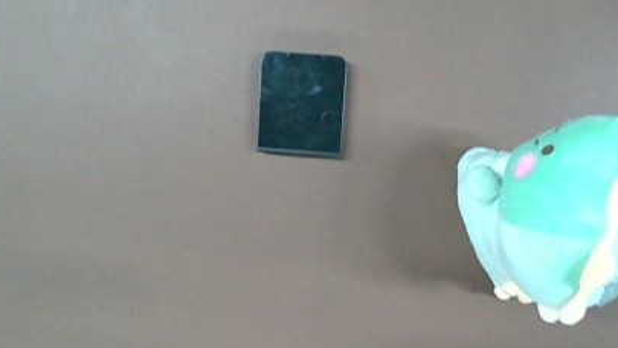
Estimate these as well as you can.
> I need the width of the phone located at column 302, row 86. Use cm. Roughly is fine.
around 7 centimeters
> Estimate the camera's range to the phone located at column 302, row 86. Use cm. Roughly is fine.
around 50 centimeters
